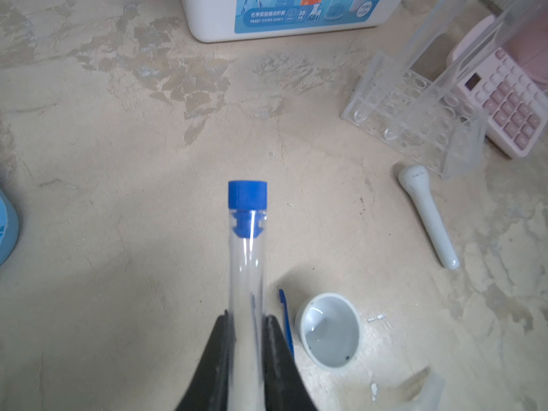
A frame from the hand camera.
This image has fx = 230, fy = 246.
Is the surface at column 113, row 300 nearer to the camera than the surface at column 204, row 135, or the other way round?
surface at column 113, row 300

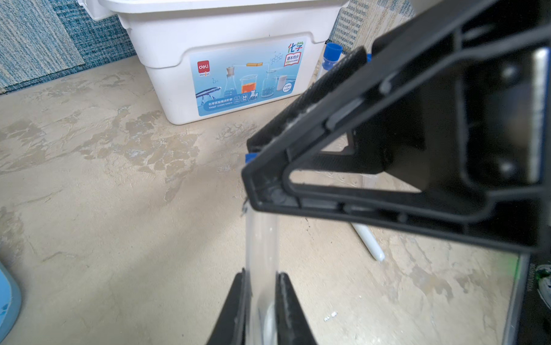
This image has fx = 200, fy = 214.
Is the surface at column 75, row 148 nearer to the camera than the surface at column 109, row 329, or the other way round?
surface at column 109, row 329

